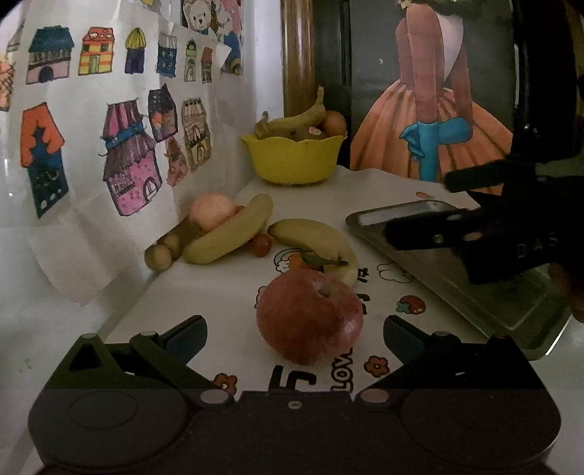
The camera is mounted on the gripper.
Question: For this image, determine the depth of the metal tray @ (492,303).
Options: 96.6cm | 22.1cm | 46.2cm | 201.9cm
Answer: 22.1cm

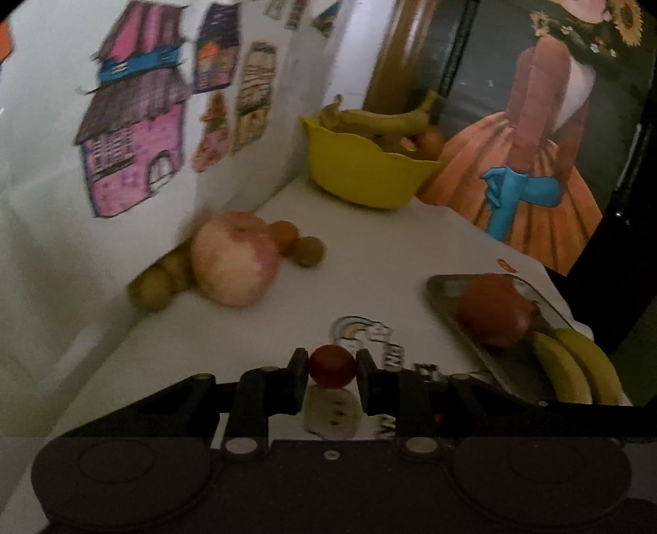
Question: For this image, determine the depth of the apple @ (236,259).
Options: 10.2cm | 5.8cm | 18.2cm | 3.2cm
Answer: 18.2cm

